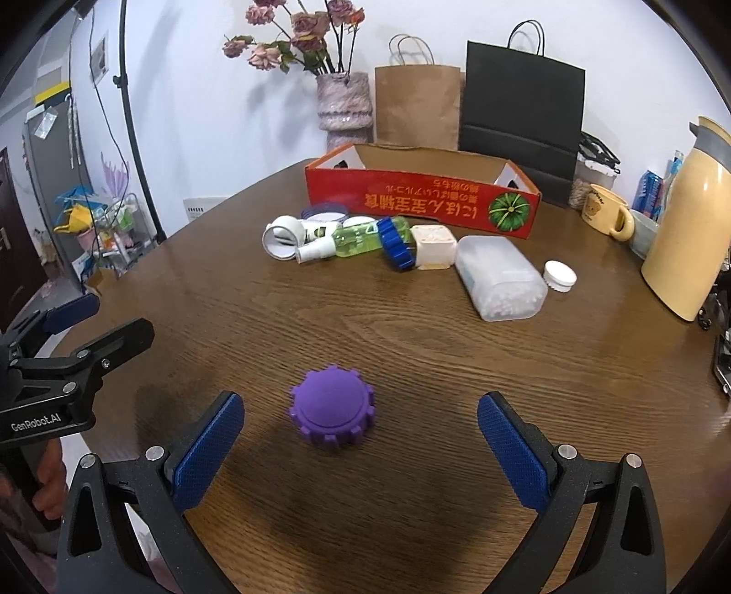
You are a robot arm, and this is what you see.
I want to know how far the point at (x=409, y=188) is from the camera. 13.2 in
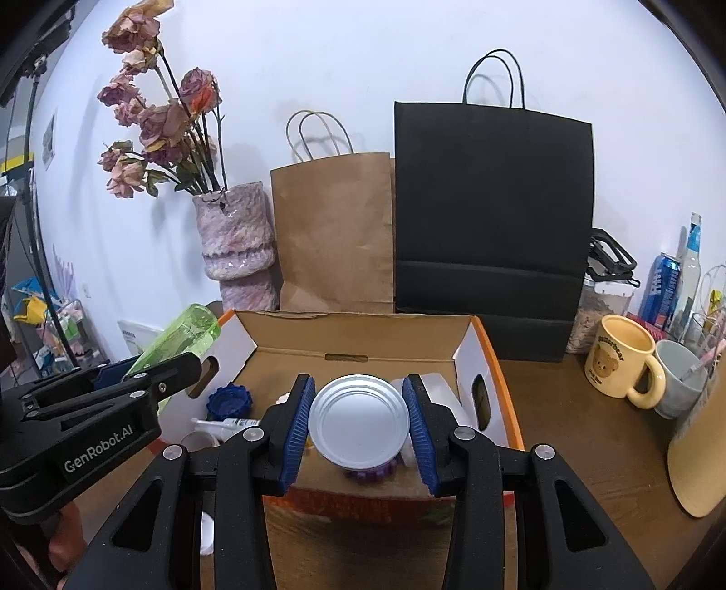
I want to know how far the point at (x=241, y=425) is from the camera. 8.9 in
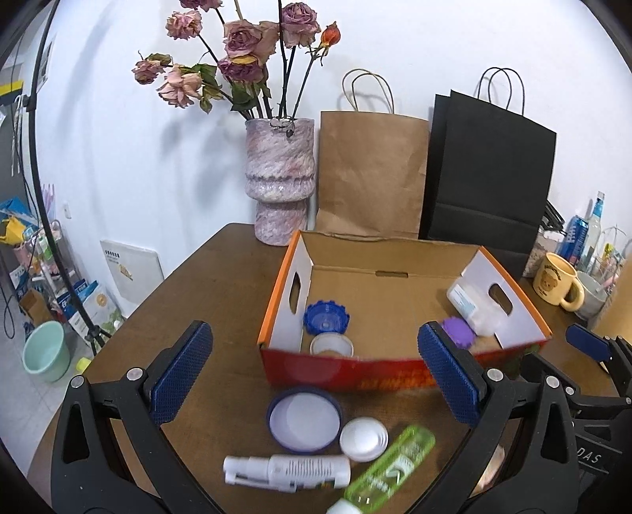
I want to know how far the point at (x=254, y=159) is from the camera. 15.0 in
